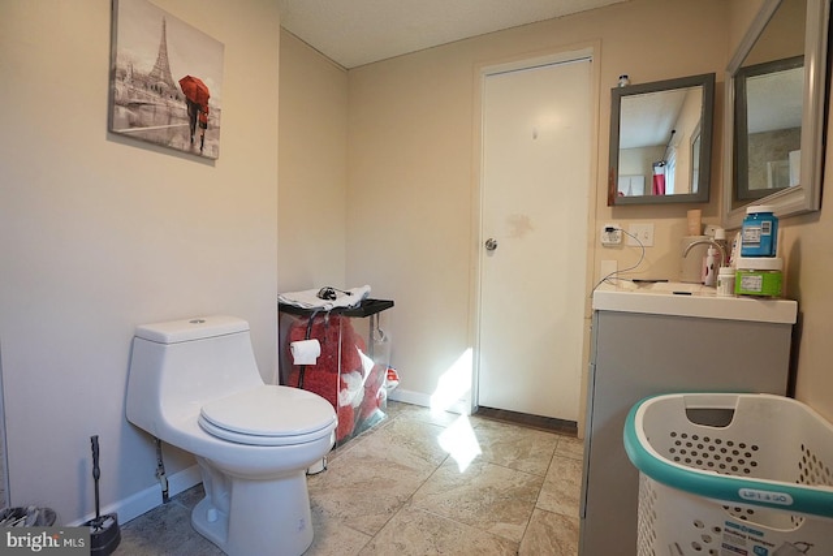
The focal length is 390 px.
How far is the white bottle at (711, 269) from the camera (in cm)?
154.9
